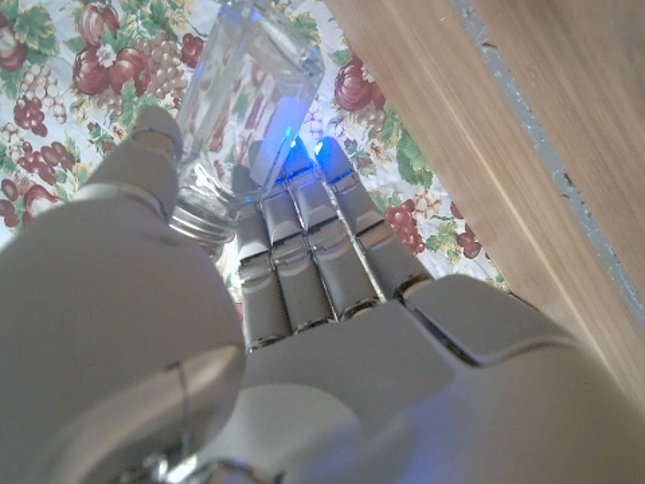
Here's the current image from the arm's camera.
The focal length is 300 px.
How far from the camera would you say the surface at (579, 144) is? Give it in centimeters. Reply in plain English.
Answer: The camera sees the surface at (579, 144) at a depth of 20.9 cm.
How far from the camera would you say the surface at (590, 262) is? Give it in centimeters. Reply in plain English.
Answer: The camera sees the surface at (590, 262) at a depth of 28.2 cm.
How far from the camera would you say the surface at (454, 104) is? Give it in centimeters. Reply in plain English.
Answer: The camera sees the surface at (454, 104) at a depth of 31.2 cm.
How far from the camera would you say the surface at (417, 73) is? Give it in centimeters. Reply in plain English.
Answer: The camera sees the surface at (417, 73) at a depth of 34.0 cm.
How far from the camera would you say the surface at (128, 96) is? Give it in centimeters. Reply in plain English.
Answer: The camera sees the surface at (128, 96) at a depth of 47.0 cm.
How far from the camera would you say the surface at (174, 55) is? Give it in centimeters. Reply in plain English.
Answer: The camera sees the surface at (174, 55) at a depth of 46.1 cm.
